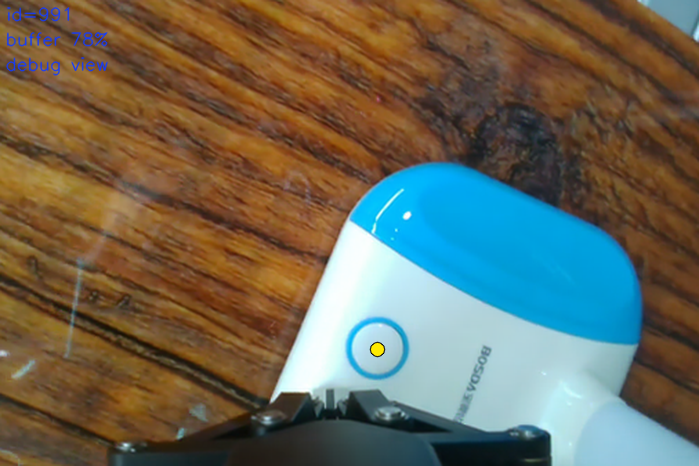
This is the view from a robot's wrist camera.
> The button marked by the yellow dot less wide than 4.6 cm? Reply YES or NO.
YES
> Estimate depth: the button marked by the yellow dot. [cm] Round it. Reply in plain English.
I'd estimate 26 cm.
